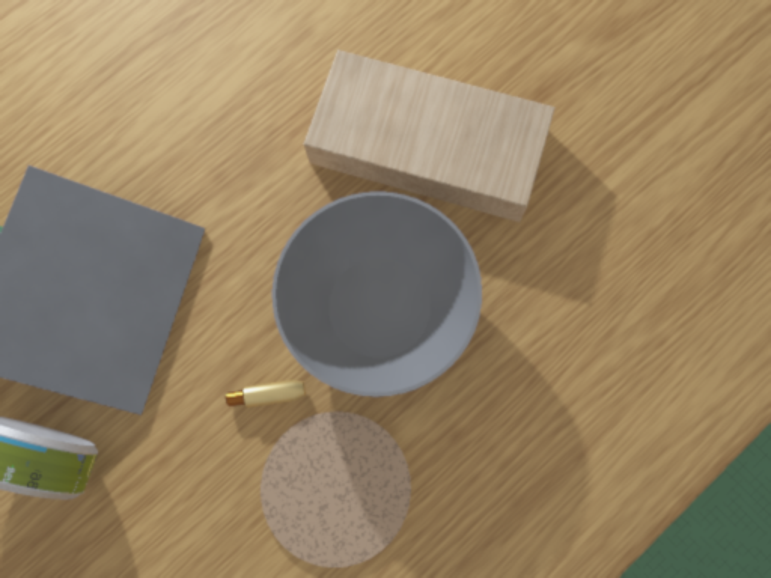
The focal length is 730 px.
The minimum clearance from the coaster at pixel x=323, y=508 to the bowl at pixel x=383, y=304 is 1.1 inches.
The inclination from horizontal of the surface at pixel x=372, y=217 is 61°.
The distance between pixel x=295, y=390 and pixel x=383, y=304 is 3.5 inches.
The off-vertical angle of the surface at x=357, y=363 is 46°.
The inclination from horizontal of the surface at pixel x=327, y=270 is 45°.
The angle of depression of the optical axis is 76°.
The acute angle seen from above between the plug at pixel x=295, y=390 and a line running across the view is 8°.
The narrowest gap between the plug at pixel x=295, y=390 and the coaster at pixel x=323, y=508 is 0.6 inches.
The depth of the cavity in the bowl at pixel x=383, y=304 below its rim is 2.0 inches.
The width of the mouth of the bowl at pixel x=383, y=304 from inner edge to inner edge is 5.3 inches.
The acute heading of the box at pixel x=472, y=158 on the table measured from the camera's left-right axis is 17°.
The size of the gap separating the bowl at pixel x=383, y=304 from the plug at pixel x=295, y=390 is 0.9 inches.
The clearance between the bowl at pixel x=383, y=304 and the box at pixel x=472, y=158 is 1.0 inches.
